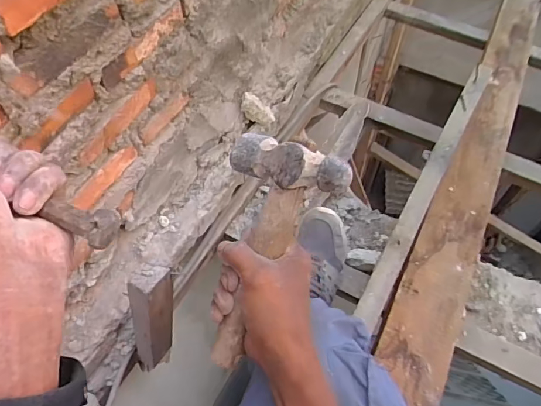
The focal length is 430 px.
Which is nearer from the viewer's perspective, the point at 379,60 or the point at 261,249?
the point at 261,249

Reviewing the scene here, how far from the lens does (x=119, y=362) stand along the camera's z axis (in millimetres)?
790

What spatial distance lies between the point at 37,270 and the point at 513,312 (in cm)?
95.0

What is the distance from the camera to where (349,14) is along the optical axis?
1.27m

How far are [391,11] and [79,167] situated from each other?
123.0 centimetres

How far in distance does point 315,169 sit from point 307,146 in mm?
26

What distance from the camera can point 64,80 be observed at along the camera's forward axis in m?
0.54

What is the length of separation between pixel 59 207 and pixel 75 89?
329 mm

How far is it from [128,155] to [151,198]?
0.11m

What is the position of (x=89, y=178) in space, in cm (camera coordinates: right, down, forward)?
(-27.2, -3.6, 65.5)

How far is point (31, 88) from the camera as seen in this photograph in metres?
0.51

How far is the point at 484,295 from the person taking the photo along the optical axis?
0.95 m

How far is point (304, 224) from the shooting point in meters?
0.90

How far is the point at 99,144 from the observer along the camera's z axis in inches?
25.12

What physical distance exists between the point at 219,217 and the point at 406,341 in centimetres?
44.8

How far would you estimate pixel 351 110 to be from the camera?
3.833 feet

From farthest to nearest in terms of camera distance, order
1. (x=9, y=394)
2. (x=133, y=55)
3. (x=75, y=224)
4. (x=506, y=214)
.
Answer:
(x=506, y=214)
(x=133, y=55)
(x=75, y=224)
(x=9, y=394)

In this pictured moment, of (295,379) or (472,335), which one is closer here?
(295,379)

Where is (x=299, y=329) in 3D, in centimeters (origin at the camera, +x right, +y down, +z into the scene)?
(2.4, 10.7, 36.4)

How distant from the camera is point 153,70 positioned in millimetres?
674

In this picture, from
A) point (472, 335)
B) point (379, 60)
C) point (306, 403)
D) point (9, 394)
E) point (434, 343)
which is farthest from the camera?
point (379, 60)

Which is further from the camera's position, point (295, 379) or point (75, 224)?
point (295, 379)

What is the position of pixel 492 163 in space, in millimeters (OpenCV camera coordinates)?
(488, -87, 949)
